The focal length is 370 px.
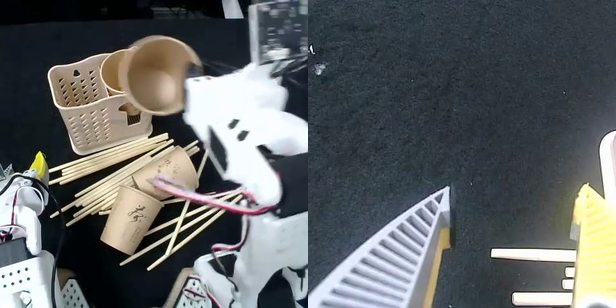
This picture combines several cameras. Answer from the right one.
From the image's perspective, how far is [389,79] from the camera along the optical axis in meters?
0.239

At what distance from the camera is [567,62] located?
26.2 centimetres

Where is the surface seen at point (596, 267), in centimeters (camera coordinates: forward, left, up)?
(9.4, -3.5, -2.9)

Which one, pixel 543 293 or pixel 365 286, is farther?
pixel 543 293

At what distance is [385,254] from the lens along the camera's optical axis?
0.309 ft

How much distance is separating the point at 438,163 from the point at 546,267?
81 millimetres

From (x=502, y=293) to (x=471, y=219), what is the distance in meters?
0.039

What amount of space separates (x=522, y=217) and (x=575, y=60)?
0.132 meters

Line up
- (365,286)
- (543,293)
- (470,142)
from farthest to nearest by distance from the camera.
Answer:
(470,142), (543,293), (365,286)

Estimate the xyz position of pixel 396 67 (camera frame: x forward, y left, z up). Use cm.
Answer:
(24.5, 4.3, 5.7)

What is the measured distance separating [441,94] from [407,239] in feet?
0.489

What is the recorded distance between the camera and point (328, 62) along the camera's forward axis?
242 mm

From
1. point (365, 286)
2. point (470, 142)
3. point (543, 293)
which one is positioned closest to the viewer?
point (365, 286)

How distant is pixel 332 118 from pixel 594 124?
0.161m

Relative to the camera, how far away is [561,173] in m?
0.214

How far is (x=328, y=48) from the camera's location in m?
0.248

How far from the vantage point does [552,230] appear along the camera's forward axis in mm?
195

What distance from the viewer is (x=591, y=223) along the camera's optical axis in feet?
0.325

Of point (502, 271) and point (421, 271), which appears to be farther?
point (502, 271)

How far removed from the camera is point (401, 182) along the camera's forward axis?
203mm

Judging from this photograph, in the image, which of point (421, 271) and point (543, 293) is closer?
point (421, 271)

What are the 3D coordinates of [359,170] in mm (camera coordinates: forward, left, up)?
(205, 55, -9)

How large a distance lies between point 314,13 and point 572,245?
227 millimetres
